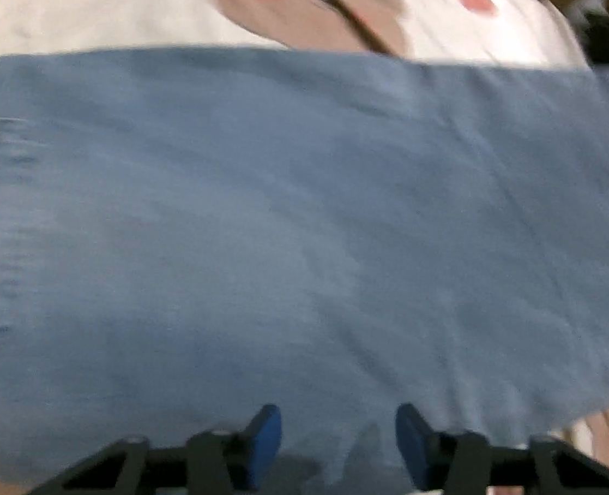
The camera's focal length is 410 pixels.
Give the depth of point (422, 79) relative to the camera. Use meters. 0.272m
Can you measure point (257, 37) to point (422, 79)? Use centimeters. 12.1cm
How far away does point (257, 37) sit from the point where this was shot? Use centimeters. 25.9cm
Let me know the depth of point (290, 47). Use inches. 10.3in
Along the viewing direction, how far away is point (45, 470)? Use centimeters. 12.8cm
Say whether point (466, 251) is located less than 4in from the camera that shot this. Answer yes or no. no
